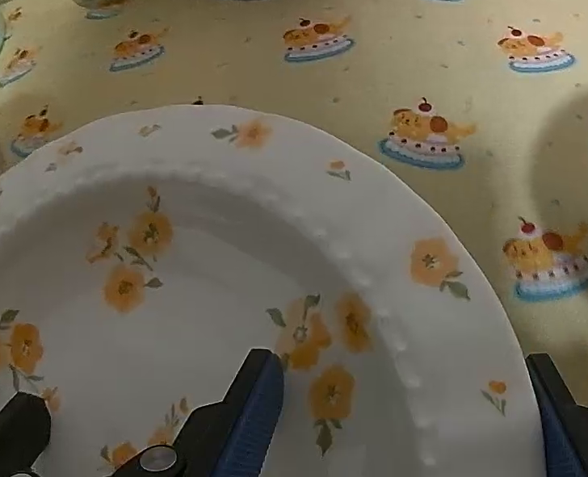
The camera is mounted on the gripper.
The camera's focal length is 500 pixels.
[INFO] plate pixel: (207, 265)
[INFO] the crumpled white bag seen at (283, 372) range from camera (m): Crumpled white bag not found
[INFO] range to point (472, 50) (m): 0.23
